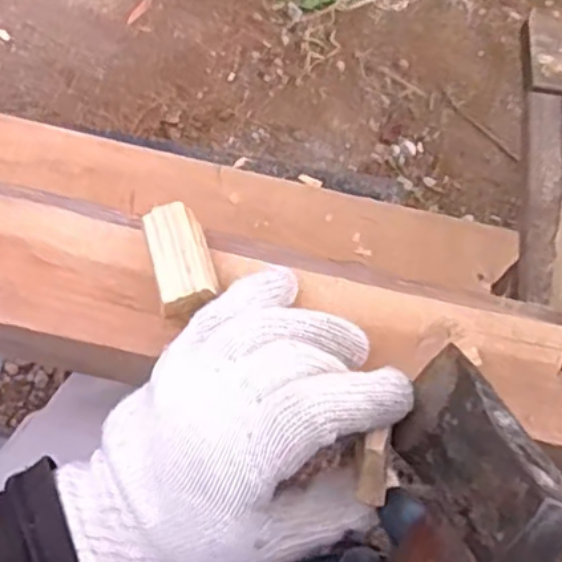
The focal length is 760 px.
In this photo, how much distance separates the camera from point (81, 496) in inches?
13.06

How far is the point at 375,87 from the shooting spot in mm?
1516

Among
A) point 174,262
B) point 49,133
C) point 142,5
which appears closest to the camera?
point 174,262

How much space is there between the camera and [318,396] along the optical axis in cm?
30.3

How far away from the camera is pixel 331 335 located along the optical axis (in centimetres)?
34.9

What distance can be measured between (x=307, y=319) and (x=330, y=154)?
3.755 ft

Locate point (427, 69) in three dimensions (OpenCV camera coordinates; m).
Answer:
(0.286, -0.423, 1.552)

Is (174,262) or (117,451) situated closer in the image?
(117,451)

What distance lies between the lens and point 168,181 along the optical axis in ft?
4.339

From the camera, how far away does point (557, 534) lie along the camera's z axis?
272 millimetres

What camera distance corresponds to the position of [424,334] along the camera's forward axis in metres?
0.390

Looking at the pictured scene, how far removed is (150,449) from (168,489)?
0.018 metres

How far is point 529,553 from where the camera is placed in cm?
27.3

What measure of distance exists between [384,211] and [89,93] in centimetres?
61.8

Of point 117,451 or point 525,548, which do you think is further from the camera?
point 117,451

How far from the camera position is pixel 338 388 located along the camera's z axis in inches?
12.09

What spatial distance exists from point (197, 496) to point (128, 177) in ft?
3.577

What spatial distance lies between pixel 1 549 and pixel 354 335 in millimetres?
180

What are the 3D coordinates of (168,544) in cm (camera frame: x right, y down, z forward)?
(-4.7, 10.9, 31.3)

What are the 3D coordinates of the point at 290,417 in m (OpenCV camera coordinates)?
(0.003, 0.053, 0.299)

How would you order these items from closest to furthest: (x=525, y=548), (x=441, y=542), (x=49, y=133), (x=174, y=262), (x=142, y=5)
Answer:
(x=525, y=548), (x=441, y=542), (x=174, y=262), (x=49, y=133), (x=142, y=5)

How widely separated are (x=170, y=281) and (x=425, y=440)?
0.447 ft
